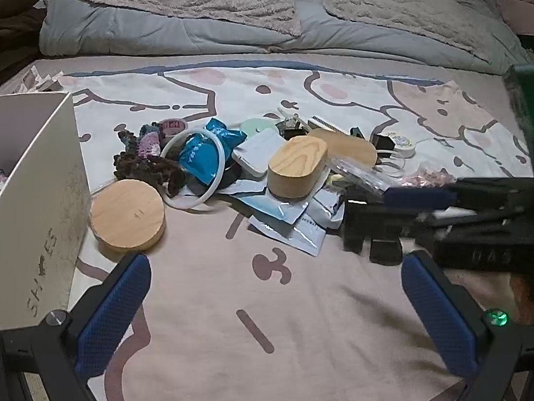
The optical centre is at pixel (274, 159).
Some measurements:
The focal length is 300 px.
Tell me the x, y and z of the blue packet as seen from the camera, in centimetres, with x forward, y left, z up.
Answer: 28.9, 7.3, 1.0
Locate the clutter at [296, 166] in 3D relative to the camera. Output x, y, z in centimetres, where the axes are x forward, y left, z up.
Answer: 27.7, -2.1, 0.2
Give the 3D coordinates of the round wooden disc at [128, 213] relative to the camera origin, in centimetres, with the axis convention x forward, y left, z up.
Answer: 23.3, 12.3, -3.8
